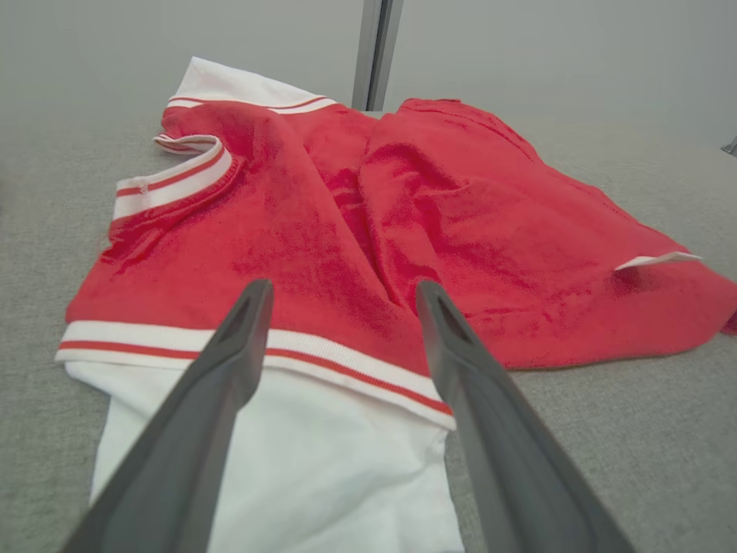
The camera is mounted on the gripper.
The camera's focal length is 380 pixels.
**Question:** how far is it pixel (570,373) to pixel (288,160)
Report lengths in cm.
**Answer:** 18.7 centimeters

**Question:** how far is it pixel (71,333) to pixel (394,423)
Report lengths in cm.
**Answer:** 13.4 centimeters

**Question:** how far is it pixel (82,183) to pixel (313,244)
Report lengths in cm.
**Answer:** 16.7 centimeters

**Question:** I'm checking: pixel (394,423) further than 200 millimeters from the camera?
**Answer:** no

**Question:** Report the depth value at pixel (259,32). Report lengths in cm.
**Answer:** 54.7 centimeters

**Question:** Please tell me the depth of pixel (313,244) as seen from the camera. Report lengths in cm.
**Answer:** 18.5 centimeters

